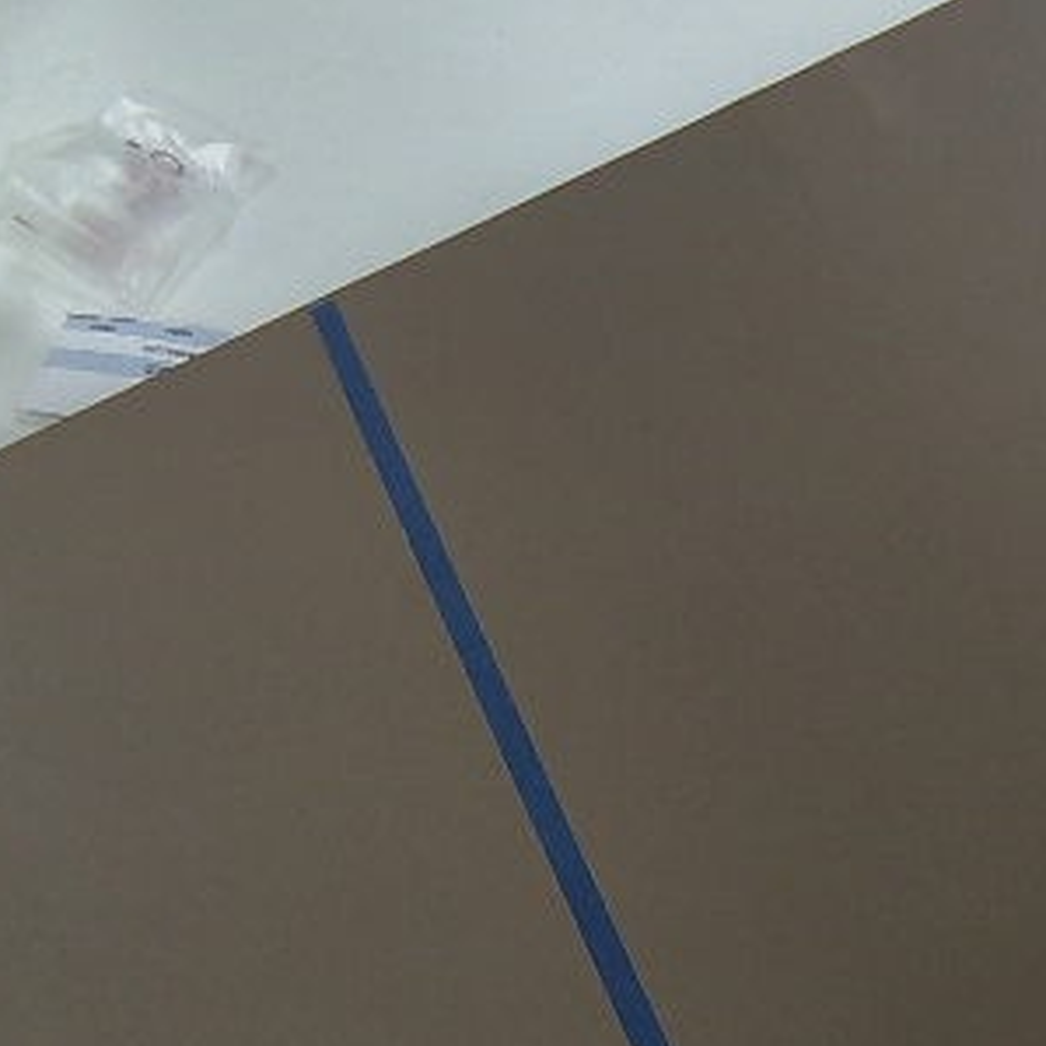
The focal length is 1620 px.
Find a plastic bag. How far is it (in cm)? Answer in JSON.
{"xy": [120, 204], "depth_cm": 73.2}
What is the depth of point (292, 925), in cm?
49.8
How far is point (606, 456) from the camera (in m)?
0.544
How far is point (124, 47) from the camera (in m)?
0.765
